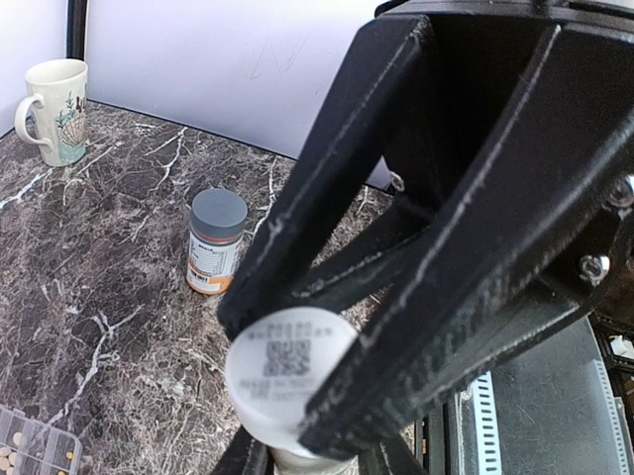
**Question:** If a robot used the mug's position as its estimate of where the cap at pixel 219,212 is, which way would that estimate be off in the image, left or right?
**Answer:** left

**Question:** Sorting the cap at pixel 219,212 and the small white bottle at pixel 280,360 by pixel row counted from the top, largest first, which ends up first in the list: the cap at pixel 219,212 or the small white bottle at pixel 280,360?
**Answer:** the small white bottle

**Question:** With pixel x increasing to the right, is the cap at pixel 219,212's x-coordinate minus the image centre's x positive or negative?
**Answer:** negative

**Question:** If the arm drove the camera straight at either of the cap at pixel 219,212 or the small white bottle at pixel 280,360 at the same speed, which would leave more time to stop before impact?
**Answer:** the cap

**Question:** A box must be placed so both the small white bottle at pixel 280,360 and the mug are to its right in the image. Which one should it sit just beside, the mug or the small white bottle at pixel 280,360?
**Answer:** the mug

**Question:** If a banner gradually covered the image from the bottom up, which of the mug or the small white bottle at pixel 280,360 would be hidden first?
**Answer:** the small white bottle

